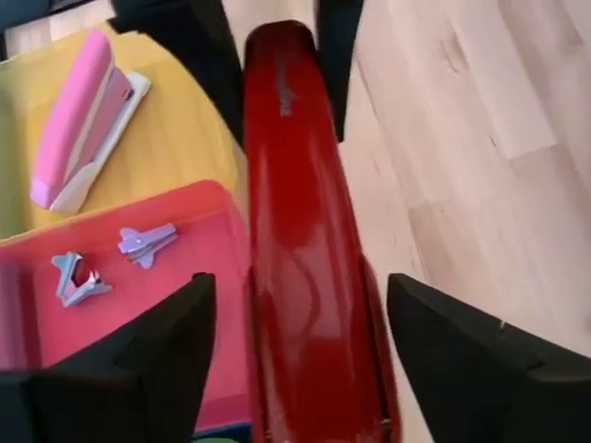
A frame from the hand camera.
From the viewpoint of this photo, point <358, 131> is 38 cm away.
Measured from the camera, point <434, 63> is 38 cm away.
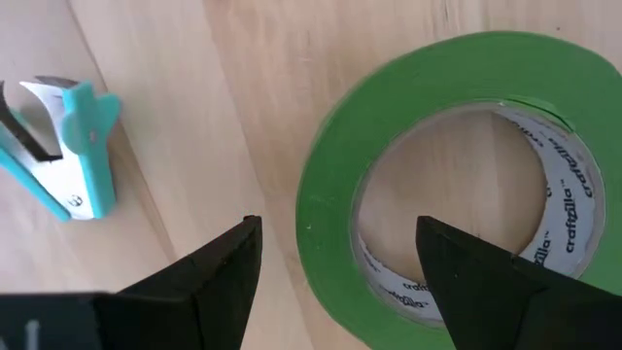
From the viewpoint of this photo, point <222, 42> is 12 cm away.
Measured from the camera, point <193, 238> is 14 cm away.
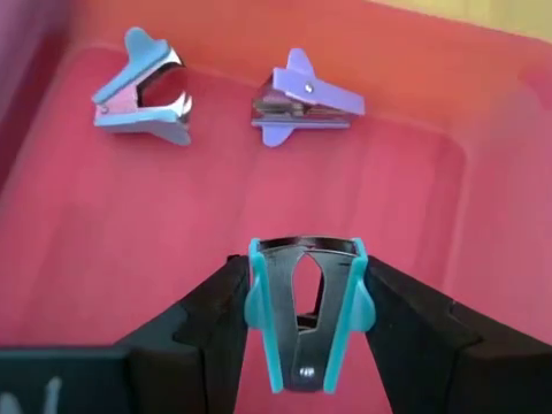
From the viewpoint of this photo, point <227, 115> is 20 cm away.
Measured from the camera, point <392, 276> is 9 cm away.
